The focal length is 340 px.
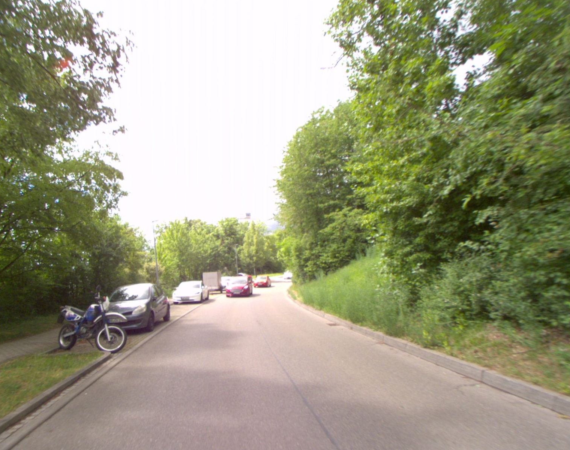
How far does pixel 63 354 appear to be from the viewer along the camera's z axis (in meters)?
6.76

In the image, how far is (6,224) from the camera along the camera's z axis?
8685 millimetres

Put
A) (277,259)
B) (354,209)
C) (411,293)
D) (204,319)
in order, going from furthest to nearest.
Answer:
(277,259) → (354,209) → (204,319) → (411,293)

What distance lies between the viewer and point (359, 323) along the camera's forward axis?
996cm

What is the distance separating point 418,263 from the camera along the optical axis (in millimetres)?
8045

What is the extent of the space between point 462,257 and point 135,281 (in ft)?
63.6

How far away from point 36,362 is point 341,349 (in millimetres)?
6786

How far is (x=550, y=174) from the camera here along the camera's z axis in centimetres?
434

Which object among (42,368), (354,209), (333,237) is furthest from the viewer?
(354,209)

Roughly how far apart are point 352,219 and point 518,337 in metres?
18.1

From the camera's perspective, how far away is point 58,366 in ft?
18.7

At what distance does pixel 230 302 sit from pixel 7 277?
13056mm

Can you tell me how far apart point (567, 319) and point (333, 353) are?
4114mm

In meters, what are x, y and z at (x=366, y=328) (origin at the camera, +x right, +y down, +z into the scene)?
(2.11, 2.81, 9.52)

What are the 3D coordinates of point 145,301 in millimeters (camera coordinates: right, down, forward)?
(-4811, 2572, 10859)

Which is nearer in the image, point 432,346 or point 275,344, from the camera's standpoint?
point 432,346

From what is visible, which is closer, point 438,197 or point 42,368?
point 42,368

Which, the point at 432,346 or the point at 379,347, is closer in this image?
the point at 432,346

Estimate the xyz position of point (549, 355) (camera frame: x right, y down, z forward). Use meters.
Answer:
(3.44, 1.79, 5.17)

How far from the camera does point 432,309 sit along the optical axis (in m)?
7.25

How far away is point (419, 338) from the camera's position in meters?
6.79

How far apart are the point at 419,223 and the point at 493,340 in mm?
3115

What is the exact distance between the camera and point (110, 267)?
17.9 m
